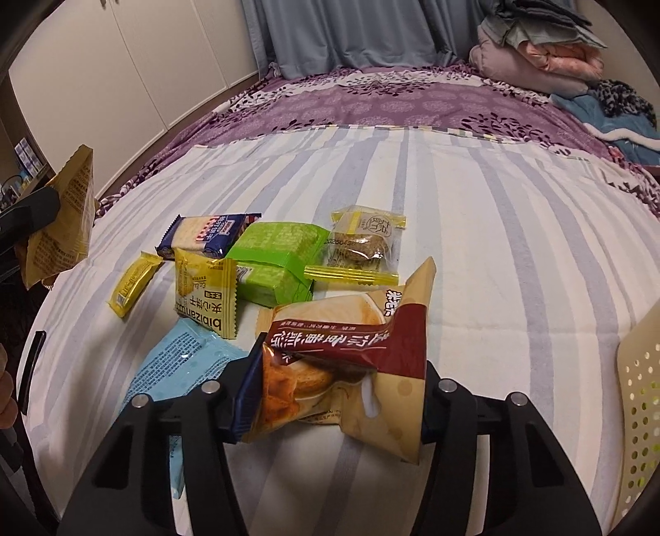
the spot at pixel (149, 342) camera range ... 17 centimeters
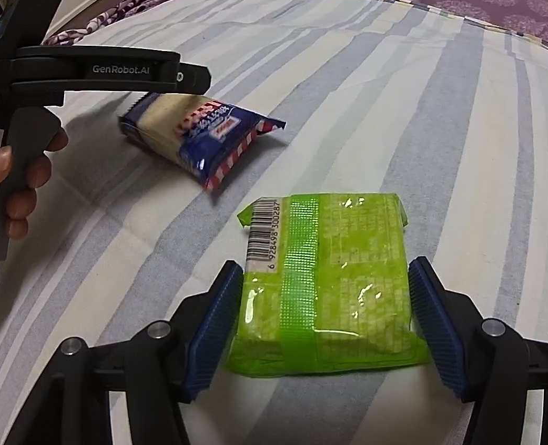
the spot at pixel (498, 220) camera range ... 12 centimeters
